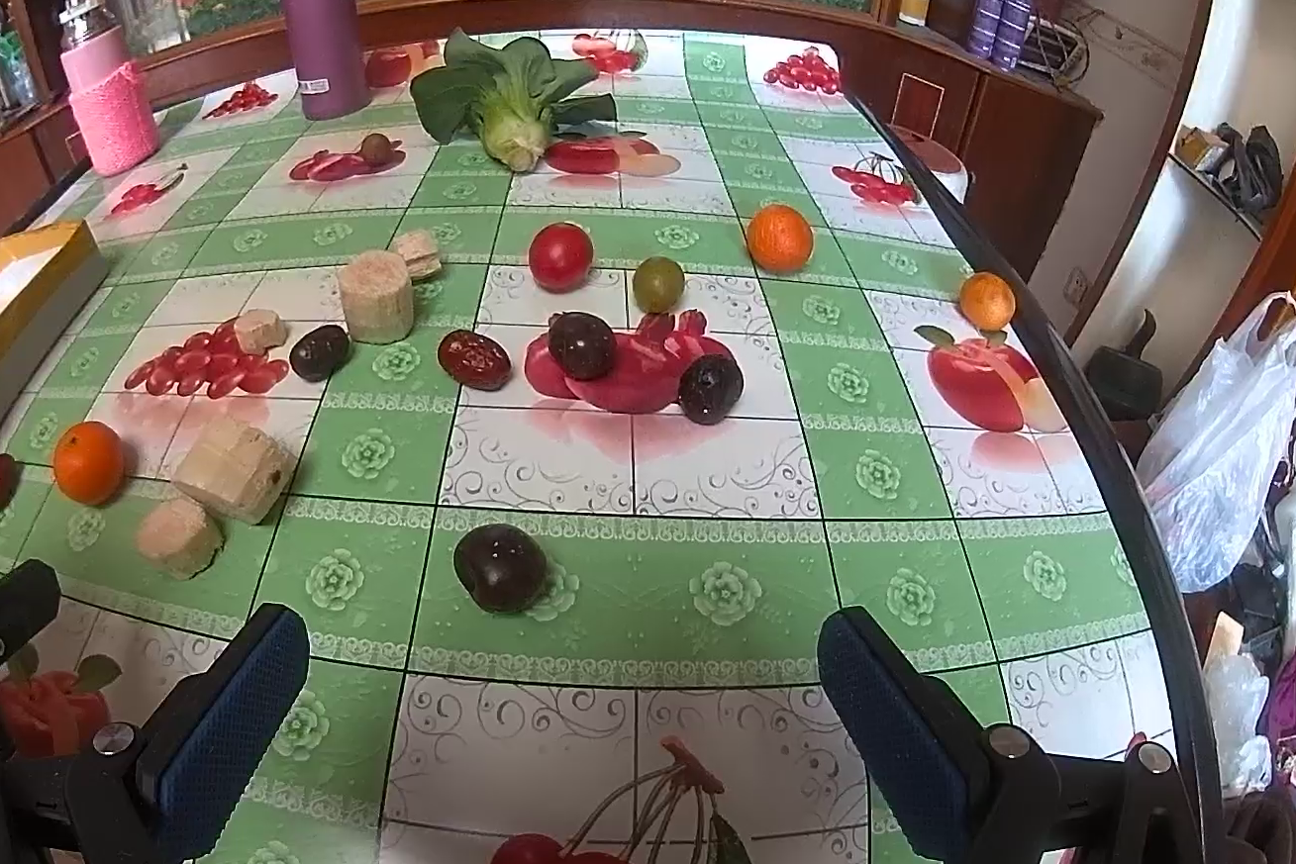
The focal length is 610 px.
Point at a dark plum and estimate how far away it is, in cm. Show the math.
Pixel: (501, 567)
Edge pixels: (475, 527), (530, 607)
Apparent size = sqrt((530 - 475)^2 + (607 - 527)^2) = 97 px
Physical size: about 2.8 cm
Distance from the camera = focal length * physical size / apparent size = 610 * 2.8 / 97 = 17.6 cm
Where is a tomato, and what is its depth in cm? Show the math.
Pixel: (560, 255)
Edge pixels: (550, 225), (572, 290)
Apparent size = sqrt((572 - 550)^2 + (290 - 225)^2) = 69 px
Physical size: about 3.2 cm
Distance from the camera = focal length * physical size / apparent size = 610 * 3.2 / 69 = 28.3 cm
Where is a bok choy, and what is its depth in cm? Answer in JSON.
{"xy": [511, 100], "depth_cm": 35.0}
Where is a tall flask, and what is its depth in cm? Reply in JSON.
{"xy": [320, 1], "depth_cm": 37.6}
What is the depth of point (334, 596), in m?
0.183
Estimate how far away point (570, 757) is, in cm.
15.0
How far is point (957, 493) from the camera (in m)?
0.202
